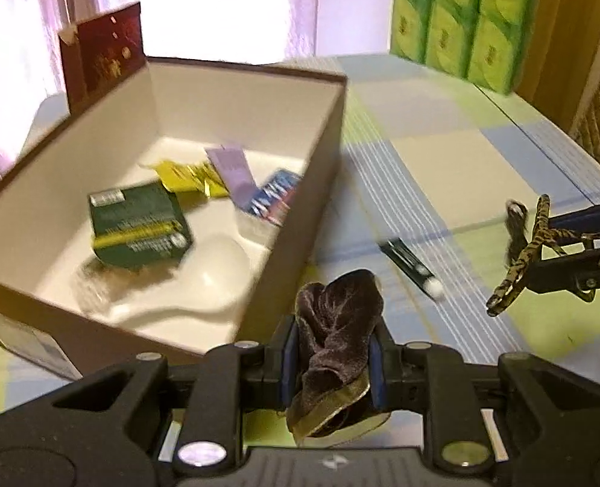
estimated depth of point (246,75): 468 millimetres
sensor-to-point (279,27) distance: 1507 millimetres
less depth (point (188,25) vs point (298,88)): Point (298,88)
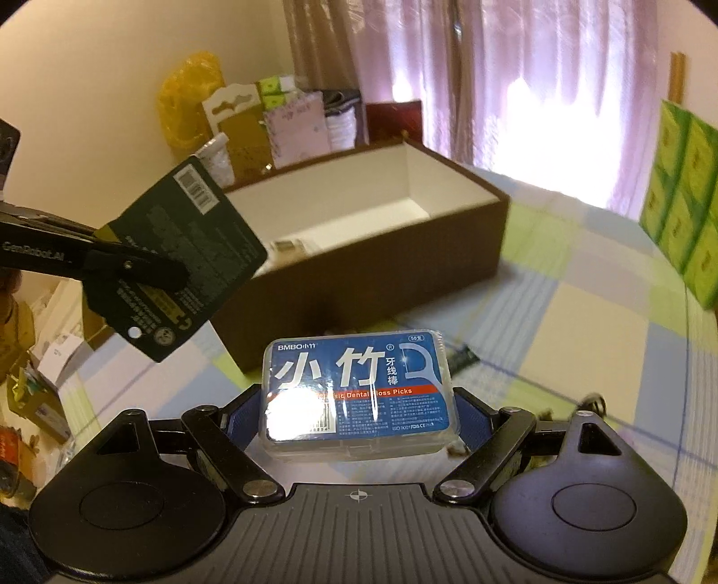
estimated depth of point (123,152): 1185 millimetres
sensor-to-point (255,353) distance: 338 millimetres
less depth (point (565,429) vs point (397,232)): Point (565,429)
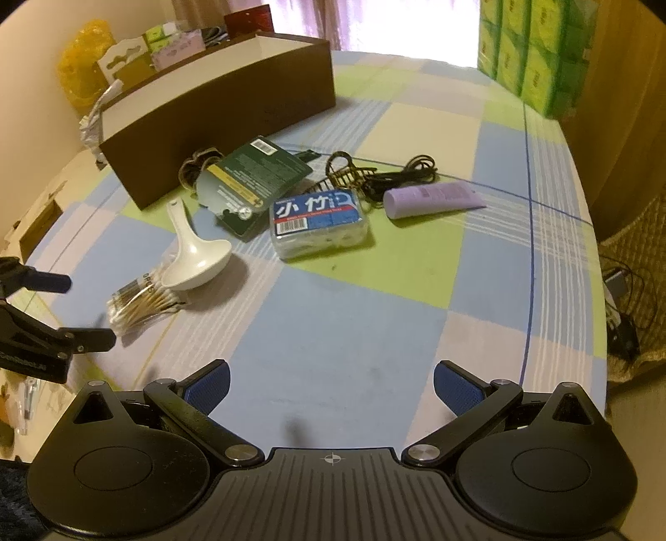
estimated depth of point (376,143): 373 millimetres
sensor-to-point (550,407) distance: 65 millimetres
less depth (point (567,173) vs point (529,315)): Point (529,315)
